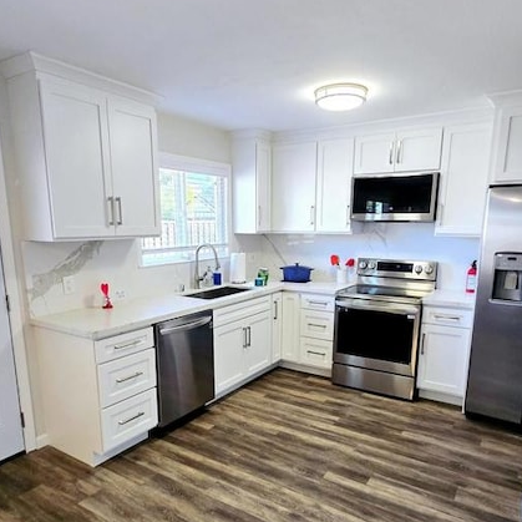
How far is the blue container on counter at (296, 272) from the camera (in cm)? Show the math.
Endpoints: (281, 270), (312, 270)
Physical size ≈ 33.8 cm
Apparent size = 312 − 281 = 31 px
Focal length ≈ 430 px
Depth = focal length × physical size / apparent size = 430 × 33.8 / 31 = 468.8 cm
